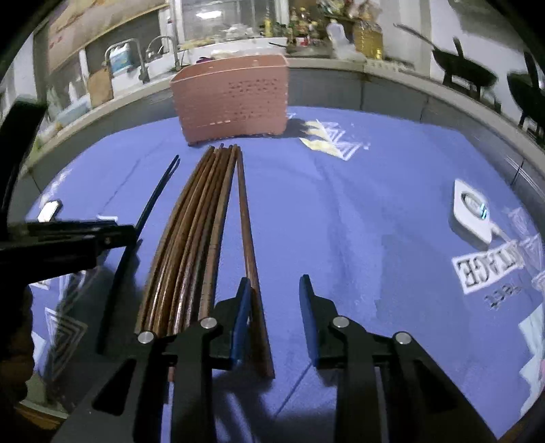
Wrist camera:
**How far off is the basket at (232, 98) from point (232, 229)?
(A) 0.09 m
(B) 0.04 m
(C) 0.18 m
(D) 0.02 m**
C

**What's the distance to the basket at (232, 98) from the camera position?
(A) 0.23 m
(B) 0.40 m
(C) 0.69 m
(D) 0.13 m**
A

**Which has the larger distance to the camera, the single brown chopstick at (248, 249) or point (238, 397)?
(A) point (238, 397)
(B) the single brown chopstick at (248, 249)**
B

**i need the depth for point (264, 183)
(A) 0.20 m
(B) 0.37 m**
A

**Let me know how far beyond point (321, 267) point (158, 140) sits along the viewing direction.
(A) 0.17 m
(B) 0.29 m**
A

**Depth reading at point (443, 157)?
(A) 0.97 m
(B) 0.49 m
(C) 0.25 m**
C

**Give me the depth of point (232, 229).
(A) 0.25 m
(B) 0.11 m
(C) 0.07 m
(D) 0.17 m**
D

